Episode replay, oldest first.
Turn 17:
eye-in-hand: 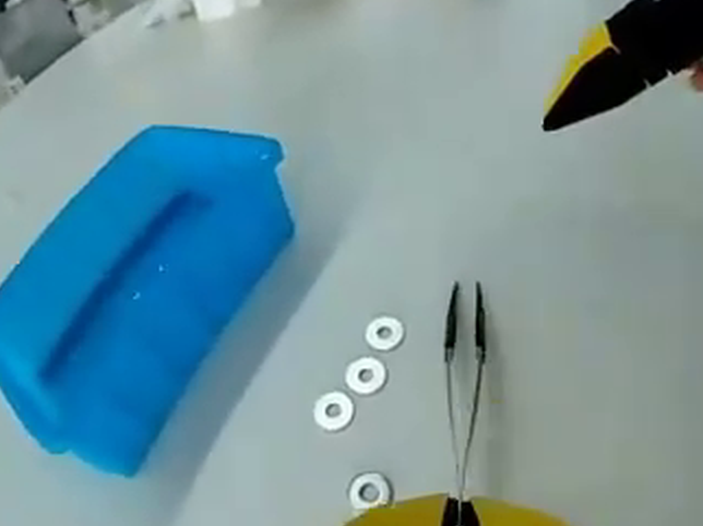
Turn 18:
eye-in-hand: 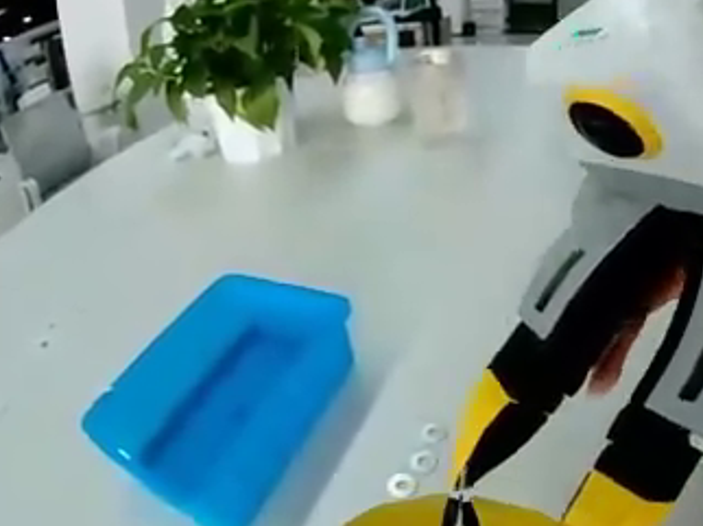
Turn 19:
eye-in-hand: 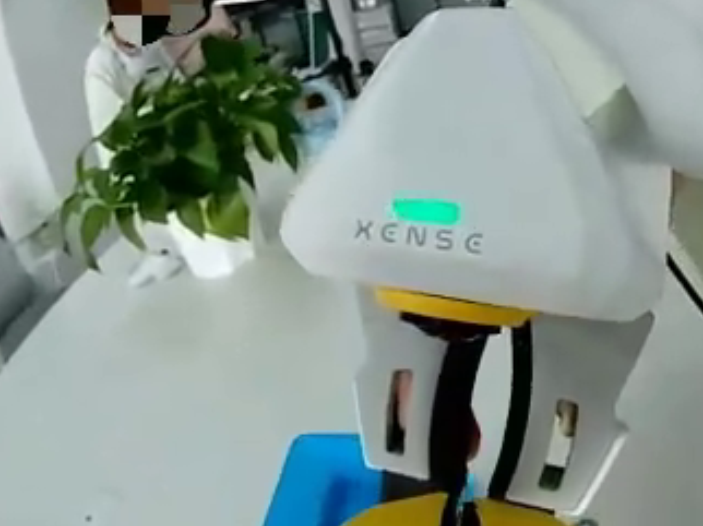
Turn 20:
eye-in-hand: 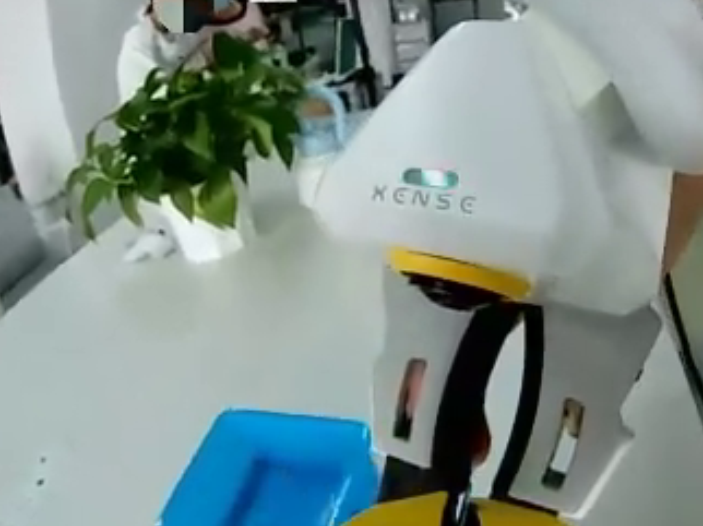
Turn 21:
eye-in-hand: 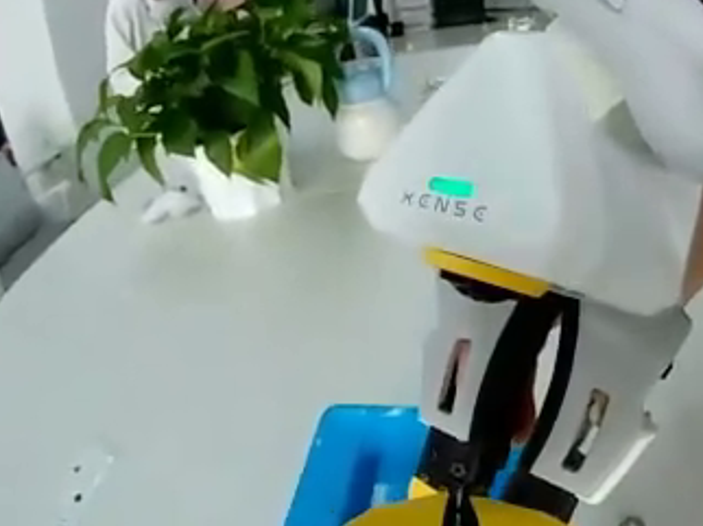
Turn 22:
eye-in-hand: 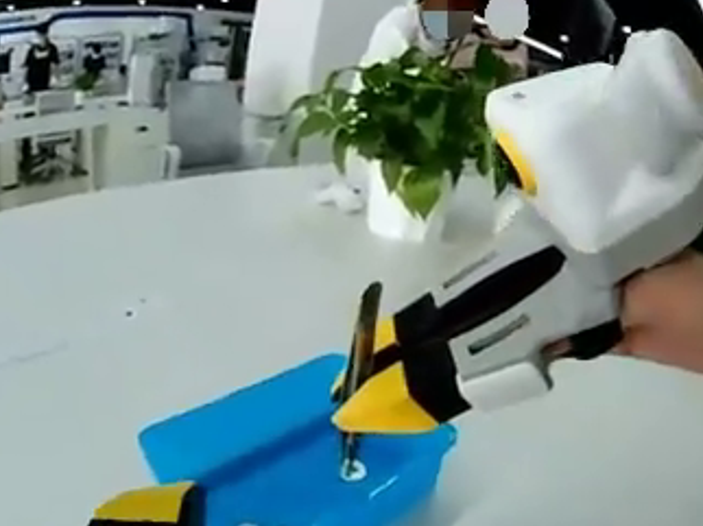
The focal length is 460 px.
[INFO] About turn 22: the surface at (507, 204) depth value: 751 mm
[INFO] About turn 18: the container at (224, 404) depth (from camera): 314 mm
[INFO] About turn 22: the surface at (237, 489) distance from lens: 278 mm
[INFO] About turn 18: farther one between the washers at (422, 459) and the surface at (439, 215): The surface at (439, 215)
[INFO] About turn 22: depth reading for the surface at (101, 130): 2236 mm
